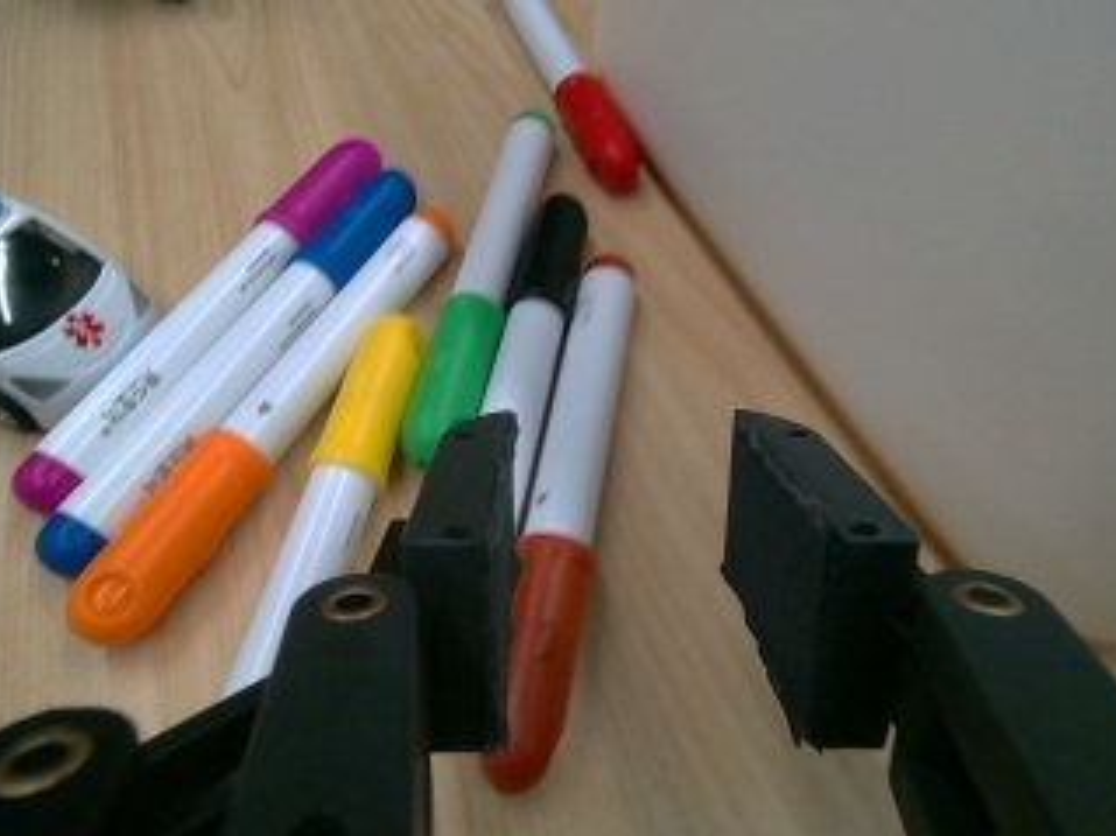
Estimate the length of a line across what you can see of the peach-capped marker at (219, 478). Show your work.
Real size ≈ 13.1 cm
Endpoints: (86, 636), (444, 215)
Size in pixels = √((444 − 86)² + (636 − 215)²) = 553 px
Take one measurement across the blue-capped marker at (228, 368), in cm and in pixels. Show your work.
Real size ≈ 13.2 cm
Endpoints: (46, 564), (407, 178)
Size in pixels = √((407 − 46)² + (564 − 178)²) = 529 px
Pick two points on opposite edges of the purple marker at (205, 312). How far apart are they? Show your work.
Real size ≈ 13.0 cm
Endpoints: (22, 501), (368, 145)
Size in pixels = √((368 − 22)² + (501 − 145)²) = 496 px
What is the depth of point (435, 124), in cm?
25.8
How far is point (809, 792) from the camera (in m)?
0.144
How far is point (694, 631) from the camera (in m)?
0.161
